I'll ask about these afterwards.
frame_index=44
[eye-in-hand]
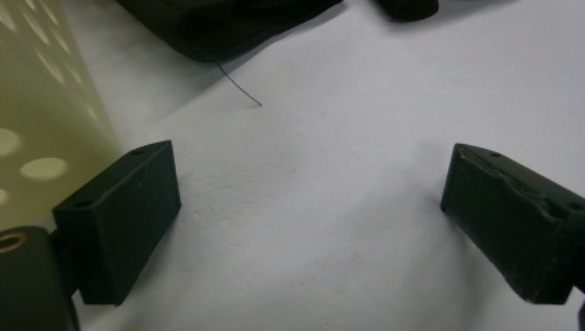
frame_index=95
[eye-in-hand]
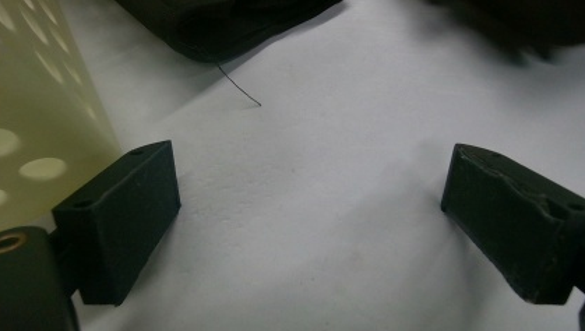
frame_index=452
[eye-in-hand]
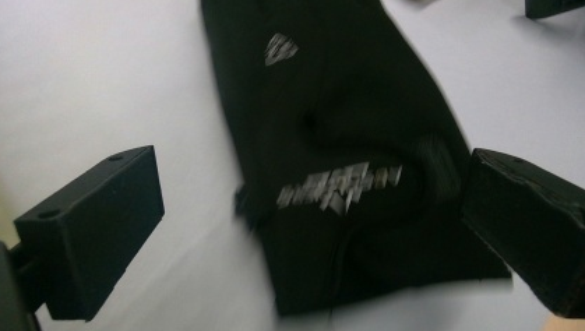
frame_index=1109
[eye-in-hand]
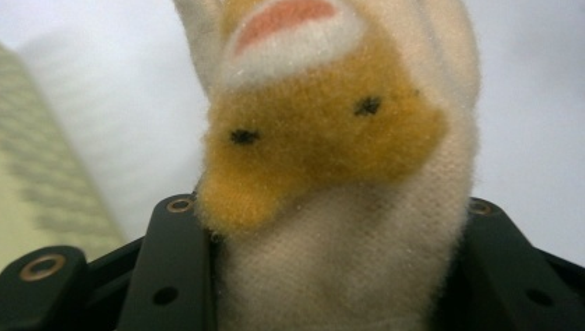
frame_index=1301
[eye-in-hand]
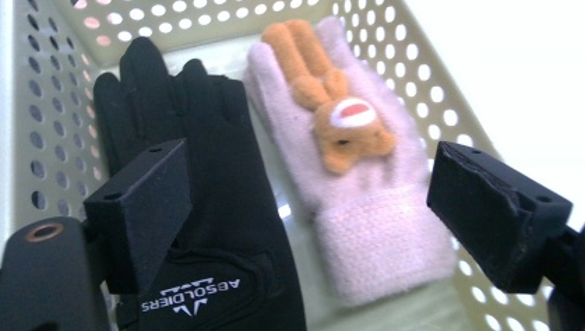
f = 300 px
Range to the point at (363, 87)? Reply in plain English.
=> Its depth is about 7.5 inches.
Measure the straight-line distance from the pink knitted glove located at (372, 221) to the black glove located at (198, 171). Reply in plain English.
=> Roughly 3.9 inches in a straight line.
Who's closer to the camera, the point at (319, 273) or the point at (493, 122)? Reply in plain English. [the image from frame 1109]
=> The point at (319, 273) sits closer.
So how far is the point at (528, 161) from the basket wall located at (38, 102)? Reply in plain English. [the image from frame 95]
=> Best guess: 5.8 inches.
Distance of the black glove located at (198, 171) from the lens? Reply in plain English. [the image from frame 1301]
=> Maybe 6.8 inches.
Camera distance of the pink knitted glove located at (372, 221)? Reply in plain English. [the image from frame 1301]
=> Looks like 6.3 inches.
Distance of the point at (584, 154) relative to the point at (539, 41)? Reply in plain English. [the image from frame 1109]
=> Just about 3.6 inches.
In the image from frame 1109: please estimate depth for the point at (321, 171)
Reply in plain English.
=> 2.4 inches.
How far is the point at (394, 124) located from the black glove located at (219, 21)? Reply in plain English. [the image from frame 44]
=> I get 3.3 inches.
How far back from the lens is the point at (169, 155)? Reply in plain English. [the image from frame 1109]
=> Estimated at 8.2 inches.
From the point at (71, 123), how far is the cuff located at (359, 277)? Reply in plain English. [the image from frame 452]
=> Around 6.2 inches.
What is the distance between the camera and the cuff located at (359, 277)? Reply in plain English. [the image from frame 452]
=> 4.3 inches.
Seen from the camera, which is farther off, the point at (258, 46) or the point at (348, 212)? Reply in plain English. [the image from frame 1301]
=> My answer is the point at (258, 46).
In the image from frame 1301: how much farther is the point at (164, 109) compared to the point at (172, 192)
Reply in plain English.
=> 4.0 inches farther.
